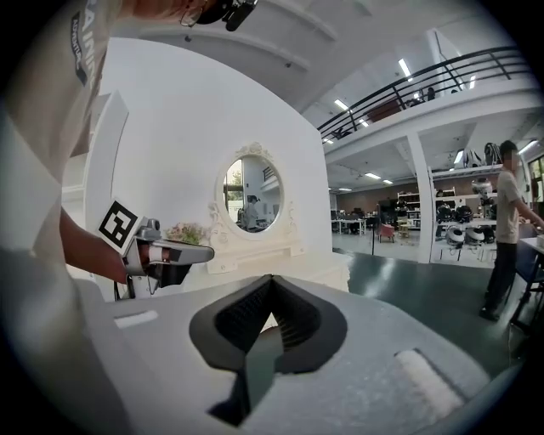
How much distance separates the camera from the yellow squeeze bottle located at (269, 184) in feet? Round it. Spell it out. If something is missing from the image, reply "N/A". N/A
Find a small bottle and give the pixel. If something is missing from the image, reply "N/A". N/A
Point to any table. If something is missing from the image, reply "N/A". (315, 268)
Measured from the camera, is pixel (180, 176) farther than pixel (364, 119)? no
